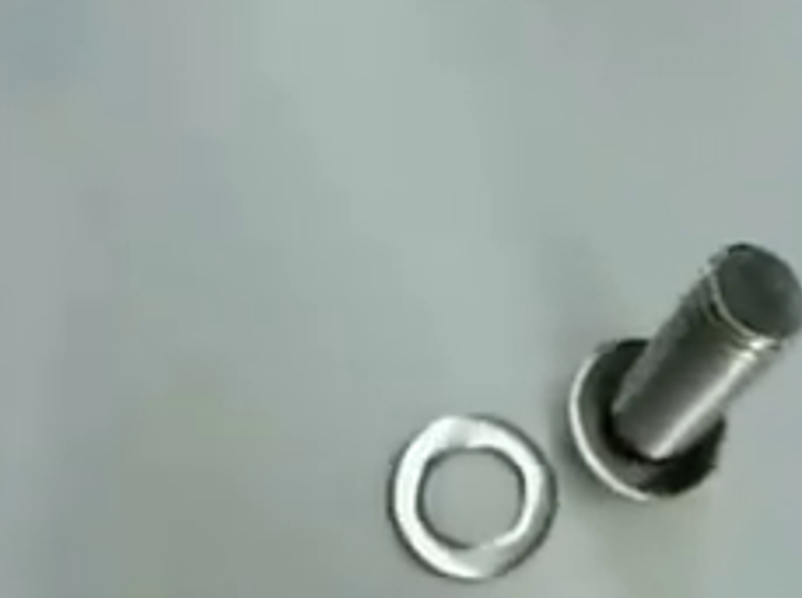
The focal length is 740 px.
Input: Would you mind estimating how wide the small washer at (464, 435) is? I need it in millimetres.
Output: 36 mm
